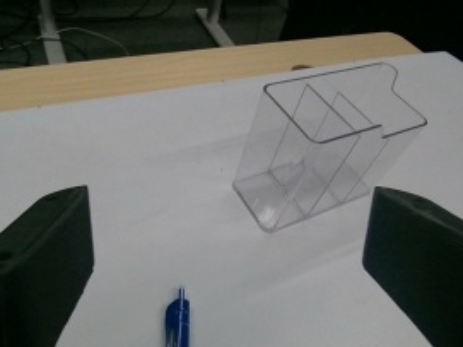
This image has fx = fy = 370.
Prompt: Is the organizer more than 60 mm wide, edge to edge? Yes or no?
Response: Yes

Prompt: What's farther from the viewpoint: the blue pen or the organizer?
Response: organizer

